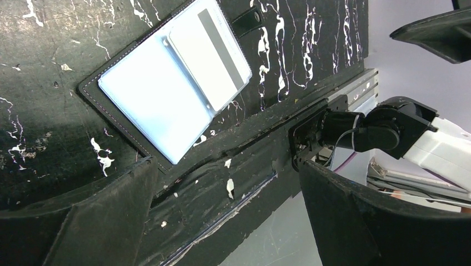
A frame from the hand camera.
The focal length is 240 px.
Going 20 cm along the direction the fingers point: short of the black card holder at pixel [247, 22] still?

nope

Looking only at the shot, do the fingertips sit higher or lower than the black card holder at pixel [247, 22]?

lower

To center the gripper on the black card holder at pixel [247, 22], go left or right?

right

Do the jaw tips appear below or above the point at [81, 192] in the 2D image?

above

